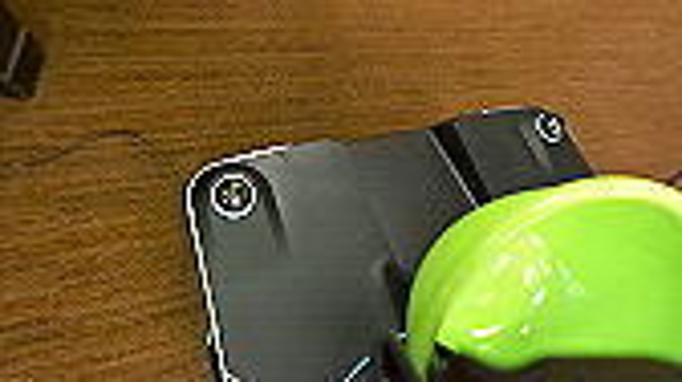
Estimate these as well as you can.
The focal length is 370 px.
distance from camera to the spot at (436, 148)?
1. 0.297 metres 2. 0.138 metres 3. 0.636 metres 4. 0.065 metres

3

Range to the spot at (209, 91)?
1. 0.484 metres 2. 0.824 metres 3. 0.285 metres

2

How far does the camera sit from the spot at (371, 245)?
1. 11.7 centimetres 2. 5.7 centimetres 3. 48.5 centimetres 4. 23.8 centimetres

3

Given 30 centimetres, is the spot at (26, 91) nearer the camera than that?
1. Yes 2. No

2

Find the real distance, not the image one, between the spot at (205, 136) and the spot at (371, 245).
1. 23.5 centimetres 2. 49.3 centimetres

2

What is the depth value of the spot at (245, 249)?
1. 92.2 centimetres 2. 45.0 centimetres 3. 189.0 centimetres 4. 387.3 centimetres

2

